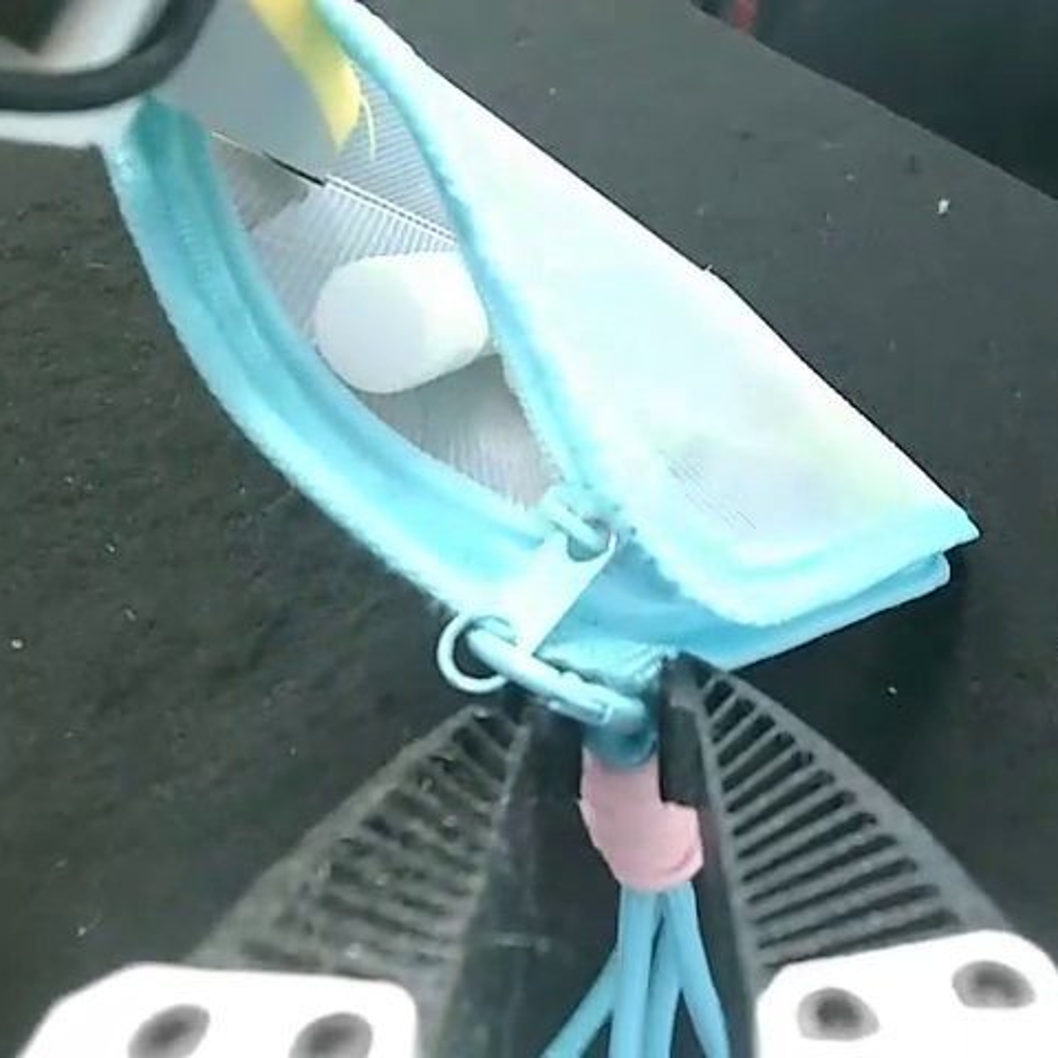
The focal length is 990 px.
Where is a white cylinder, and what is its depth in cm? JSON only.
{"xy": [400, 325], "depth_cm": 16.0}
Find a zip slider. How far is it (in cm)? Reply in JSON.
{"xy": [571, 530], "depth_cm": 13.4}
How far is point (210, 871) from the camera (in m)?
0.203
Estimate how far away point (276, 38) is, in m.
0.118
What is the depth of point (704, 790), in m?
0.104
